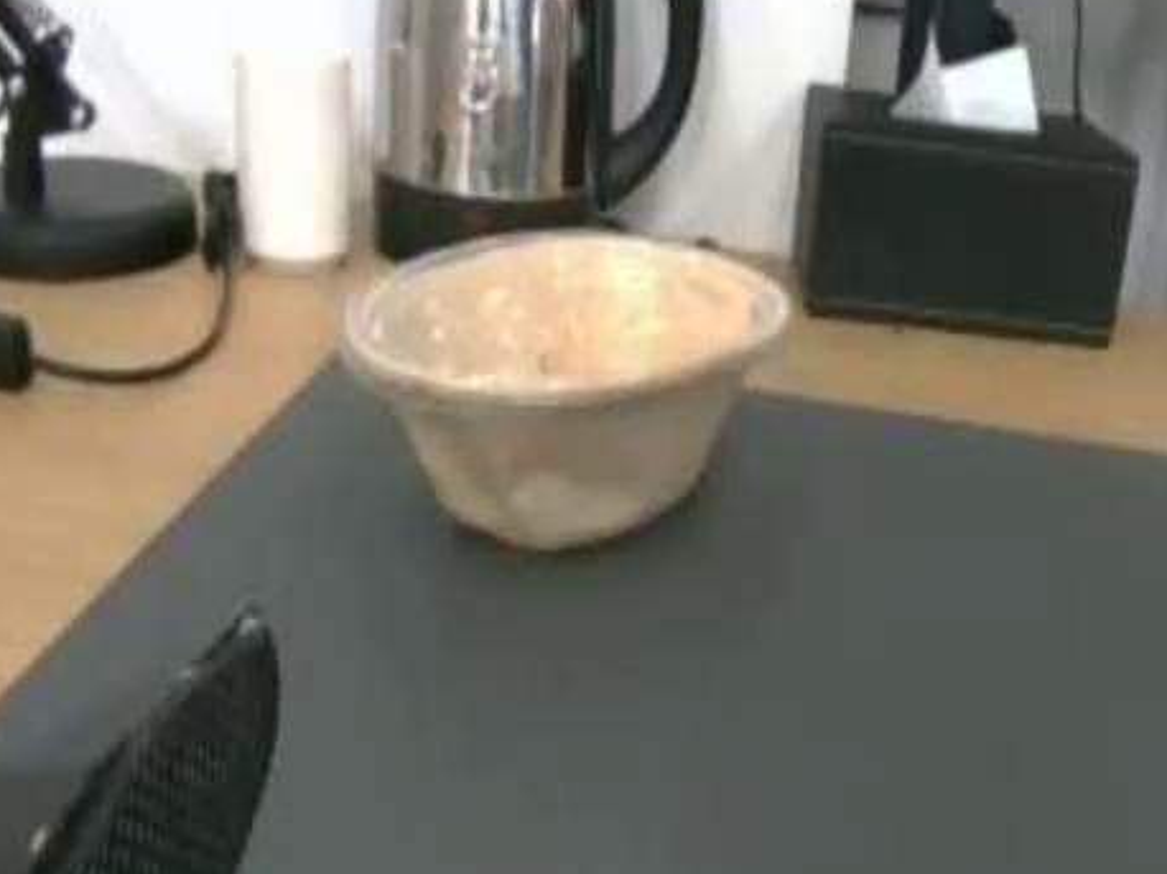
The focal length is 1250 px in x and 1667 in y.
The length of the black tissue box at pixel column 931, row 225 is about 206 mm.
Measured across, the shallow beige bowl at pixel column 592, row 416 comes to 145 mm.
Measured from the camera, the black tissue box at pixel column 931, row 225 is 775 mm away.
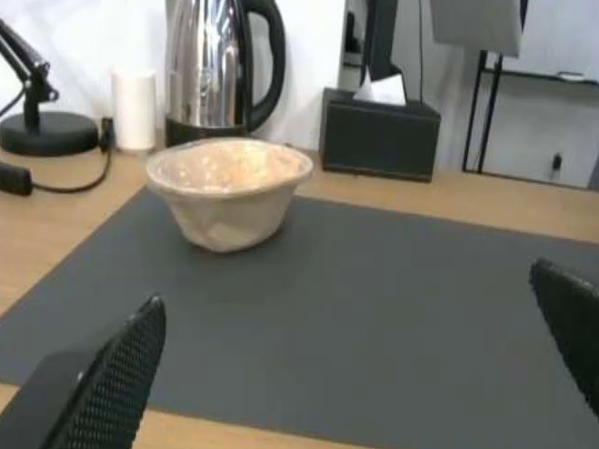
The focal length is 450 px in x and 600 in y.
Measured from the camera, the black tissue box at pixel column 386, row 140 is 772 mm away.
